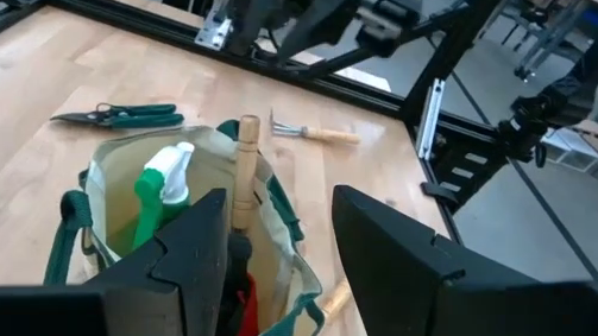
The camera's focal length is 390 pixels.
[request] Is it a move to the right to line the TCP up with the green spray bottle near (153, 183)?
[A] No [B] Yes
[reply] [A] No
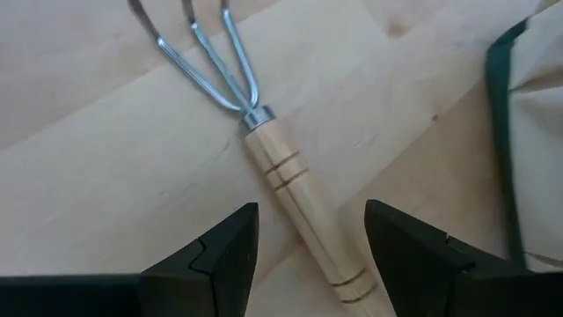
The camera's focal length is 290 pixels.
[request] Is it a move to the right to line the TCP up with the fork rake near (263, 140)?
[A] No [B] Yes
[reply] [A] No
